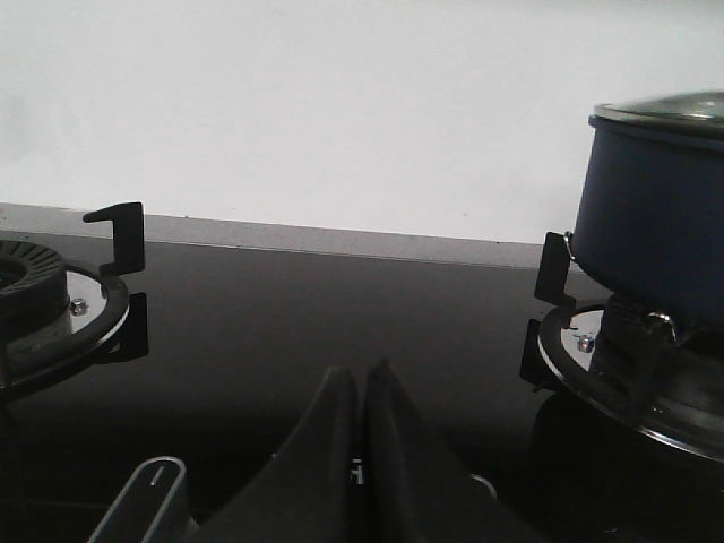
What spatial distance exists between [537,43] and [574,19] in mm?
37

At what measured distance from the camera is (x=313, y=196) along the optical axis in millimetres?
573

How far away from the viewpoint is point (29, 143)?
0.556 m

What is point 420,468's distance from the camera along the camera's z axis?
0.077 m

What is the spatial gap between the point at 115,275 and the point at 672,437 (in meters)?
0.357

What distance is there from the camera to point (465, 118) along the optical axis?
54.6 cm

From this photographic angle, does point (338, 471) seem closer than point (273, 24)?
Yes

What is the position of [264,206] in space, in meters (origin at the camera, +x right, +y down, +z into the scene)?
(-0.102, -0.044, 0.576)

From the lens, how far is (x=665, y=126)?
0.253m

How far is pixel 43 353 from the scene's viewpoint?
0.302 metres

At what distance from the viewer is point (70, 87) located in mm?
538

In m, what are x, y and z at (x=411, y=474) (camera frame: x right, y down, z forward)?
(0.006, 0.030, 0.075)

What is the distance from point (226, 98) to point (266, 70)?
4.7 centimetres

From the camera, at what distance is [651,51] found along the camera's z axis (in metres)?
0.528

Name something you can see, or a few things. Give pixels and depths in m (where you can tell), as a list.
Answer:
- pot (657,216): 0.264 m
- glass lid (662,113)

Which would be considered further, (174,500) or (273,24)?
(273,24)

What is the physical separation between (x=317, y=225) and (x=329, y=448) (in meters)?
0.510

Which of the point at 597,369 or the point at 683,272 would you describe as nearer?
the point at 683,272
